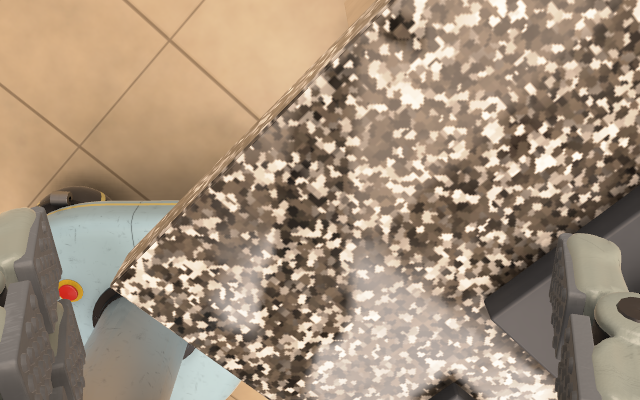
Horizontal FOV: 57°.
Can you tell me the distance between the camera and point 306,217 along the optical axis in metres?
0.299

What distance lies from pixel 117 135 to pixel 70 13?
24.4 cm

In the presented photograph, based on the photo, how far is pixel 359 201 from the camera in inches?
11.59

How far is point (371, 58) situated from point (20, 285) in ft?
0.628

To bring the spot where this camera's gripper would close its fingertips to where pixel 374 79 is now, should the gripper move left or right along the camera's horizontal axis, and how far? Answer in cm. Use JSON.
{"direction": "right", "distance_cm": 2.7}

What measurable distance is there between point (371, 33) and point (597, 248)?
0.157m

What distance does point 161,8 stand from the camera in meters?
1.078

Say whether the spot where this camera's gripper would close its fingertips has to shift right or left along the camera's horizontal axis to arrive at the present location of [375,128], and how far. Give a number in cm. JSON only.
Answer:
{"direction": "right", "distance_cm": 2.9}

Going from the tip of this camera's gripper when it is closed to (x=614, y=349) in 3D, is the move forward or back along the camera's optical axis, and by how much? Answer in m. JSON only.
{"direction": "back", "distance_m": 0.041}

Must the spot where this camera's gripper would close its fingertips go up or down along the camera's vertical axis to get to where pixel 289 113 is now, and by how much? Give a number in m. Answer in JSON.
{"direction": "up", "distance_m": 0.059}

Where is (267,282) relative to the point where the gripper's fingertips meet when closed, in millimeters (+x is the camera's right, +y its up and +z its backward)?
(-26, -26, -172)

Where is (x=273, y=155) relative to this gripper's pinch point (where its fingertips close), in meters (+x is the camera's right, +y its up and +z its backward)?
(-0.020, 0.040, -0.139)

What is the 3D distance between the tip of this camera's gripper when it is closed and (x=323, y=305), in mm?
183

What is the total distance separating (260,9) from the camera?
1.077 meters

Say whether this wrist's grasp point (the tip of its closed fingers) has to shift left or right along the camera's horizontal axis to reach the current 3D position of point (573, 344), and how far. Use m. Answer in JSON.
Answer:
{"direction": "right", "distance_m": 0.048}

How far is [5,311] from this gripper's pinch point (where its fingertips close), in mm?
68

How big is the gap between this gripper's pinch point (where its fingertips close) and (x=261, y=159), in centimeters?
14.8

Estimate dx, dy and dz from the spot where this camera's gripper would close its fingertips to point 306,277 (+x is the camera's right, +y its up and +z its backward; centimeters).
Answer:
(-0.5, -2.3, -17.0)

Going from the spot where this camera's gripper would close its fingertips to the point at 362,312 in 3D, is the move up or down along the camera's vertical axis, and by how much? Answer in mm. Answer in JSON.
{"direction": "down", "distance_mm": 44}

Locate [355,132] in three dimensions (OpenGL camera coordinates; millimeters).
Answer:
(17, 32, -278)
